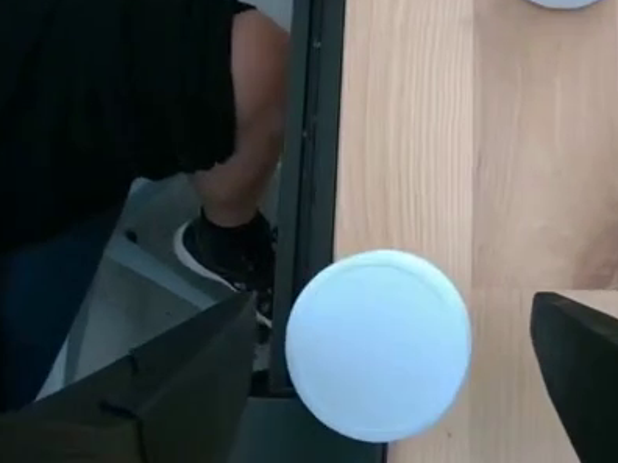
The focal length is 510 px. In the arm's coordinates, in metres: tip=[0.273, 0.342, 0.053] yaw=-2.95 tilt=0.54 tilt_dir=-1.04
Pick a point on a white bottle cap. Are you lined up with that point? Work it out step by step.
White bottle cap: pixel (376, 334)
Where the gripper would land: (389, 310)
Error right in the picture ≈ -0.001 m
Error up in the picture ≈ -0.005 m
Picture right, in the arm's axes = (cos(yaw), sin(yaw)) = (cos(-2.95), sin(-2.95)) = (-0.982, -0.190)
Picture up, in the arm's axes = (-sin(yaw), cos(yaw)) = (0.190, -0.982)
Move = error right × picture right + error up × picture up = -0.001 × (-0.982, -0.190) + (-0.005) × (0.190, -0.982) = (0.000, 0.005) m
New position = tip + move = (0.273, 0.342) + (0.000, 0.005) = (0.273, 0.347) m
Length of the move = √(0.000² + 0.005²) = 0.005 m
Lined up (within 0.02 m)? 0.005 < 0.02, so yes
